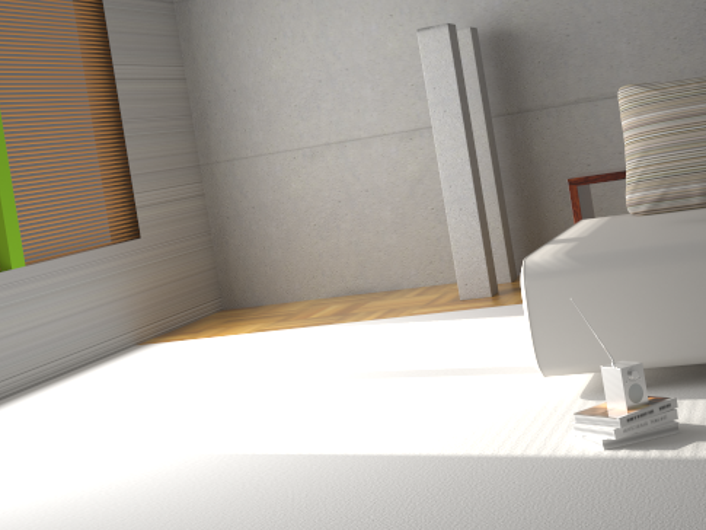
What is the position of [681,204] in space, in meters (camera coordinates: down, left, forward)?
(-0.27, -1.45, 5.78)

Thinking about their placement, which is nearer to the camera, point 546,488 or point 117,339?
point 546,488

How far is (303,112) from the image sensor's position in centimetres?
916

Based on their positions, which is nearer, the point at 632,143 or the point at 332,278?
the point at 632,143

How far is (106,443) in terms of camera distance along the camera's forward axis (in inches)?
207

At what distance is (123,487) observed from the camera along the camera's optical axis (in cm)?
446

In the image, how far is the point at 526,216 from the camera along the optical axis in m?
8.77

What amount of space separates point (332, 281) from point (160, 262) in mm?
1289

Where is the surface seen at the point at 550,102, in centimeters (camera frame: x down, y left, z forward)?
(-108, -131, 861)

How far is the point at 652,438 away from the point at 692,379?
32.6 inches

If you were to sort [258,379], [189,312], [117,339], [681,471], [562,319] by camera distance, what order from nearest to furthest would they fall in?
[681,471] < [562,319] < [258,379] < [117,339] < [189,312]

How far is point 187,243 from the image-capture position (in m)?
9.13

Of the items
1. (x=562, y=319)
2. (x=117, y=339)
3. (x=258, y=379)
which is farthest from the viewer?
(x=117, y=339)

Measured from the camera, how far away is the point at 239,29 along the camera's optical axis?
9237 mm

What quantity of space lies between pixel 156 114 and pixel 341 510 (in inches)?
220

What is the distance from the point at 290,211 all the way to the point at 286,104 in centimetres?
78

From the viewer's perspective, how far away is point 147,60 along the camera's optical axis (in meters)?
8.87

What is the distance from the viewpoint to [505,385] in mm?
5206

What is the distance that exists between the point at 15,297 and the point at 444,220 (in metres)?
3.17

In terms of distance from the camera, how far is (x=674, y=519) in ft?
10.7

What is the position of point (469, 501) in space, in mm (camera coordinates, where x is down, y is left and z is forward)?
(653, -320, 3667)

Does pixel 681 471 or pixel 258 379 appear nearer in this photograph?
pixel 681 471

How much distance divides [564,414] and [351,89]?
487 cm
